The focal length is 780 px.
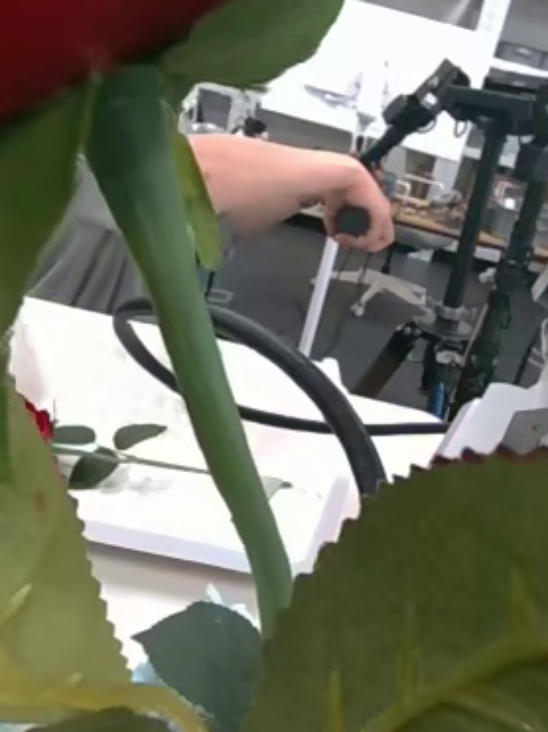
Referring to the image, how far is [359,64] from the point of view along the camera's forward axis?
9.267ft

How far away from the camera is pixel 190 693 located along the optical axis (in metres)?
0.422

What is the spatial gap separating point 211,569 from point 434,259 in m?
3.983

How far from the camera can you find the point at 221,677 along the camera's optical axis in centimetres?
44.0

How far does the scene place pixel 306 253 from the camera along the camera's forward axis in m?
4.833

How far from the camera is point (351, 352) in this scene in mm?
3402

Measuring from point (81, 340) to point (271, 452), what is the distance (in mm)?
238

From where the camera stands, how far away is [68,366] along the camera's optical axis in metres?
0.846

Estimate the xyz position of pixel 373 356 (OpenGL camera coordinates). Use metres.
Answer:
(0.437, 0.041, -3.403)

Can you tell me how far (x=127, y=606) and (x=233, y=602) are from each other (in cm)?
8.7

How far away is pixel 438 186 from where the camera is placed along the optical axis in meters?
3.551

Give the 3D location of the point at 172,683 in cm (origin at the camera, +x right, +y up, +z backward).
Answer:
(-5.6, -17.7, -42.4)

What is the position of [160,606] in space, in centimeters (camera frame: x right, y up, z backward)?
(-8.8, -18.8, -59.8)

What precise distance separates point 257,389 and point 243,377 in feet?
0.066

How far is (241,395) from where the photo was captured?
85.3cm

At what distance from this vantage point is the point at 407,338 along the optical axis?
134.6 cm
